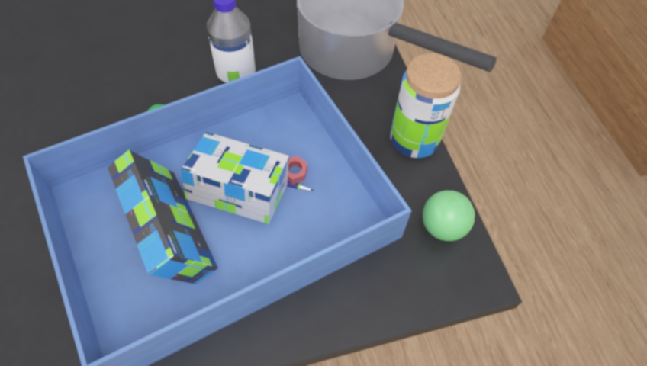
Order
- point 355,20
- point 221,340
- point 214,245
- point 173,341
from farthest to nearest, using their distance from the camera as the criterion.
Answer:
point 355,20, point 214,245, point 221,340, point 173,341

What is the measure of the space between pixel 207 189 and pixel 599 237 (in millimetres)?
1501

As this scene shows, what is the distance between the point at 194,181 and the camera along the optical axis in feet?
2.10

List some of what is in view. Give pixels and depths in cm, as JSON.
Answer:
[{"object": "box", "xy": [235, 177], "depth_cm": 63.0}, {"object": "jar", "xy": [425, 104], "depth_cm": 64.7}, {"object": "pot", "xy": [368, 47], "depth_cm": 77.7}, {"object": "nut", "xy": [299, 175], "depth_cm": 69.4}]

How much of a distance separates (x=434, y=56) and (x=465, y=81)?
1.47 metres

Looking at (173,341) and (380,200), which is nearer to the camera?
(173,341)

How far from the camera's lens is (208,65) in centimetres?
84.1

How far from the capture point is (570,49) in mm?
2025

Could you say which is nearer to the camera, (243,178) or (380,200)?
(243,178)

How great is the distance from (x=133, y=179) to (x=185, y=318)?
0.605 feet

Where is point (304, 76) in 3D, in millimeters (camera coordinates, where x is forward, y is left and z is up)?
(758, 28, 161)

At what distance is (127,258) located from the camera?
0.65 m

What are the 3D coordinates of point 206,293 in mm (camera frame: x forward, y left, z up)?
(627, 147, -139)

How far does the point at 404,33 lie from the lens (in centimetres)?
75.7

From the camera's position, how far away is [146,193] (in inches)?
23.34

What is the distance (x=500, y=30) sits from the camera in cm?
221.5

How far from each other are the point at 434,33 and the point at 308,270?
6.019 feet

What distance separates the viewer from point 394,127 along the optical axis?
2.407ft
